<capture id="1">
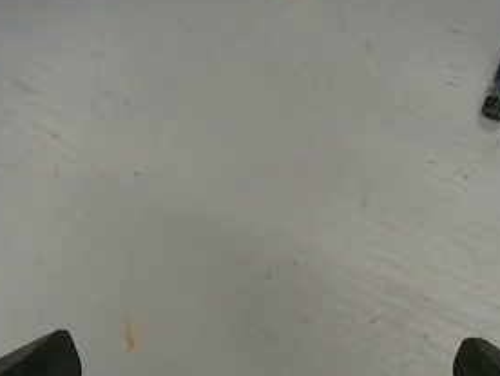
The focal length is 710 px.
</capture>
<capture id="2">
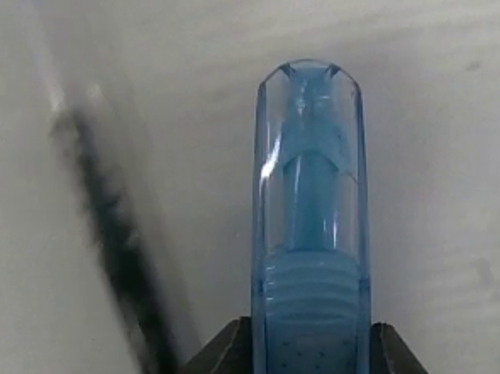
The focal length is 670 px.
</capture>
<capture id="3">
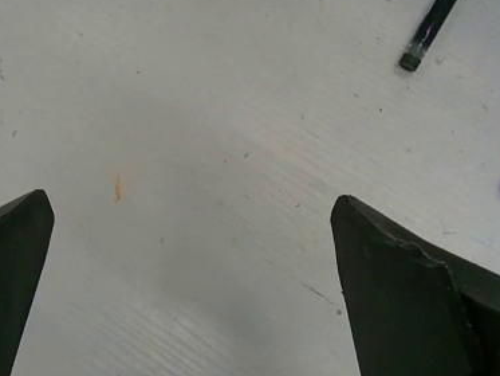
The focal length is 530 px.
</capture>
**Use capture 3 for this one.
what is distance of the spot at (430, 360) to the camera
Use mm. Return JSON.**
{"value_mm": 90}

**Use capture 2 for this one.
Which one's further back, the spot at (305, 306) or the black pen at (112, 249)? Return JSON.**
{"value": "black pen at (112, 249)"}

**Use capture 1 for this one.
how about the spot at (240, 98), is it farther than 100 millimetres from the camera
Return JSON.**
{"value": true}

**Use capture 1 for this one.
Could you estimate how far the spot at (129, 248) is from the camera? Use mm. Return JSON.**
{"value_mm": 270}

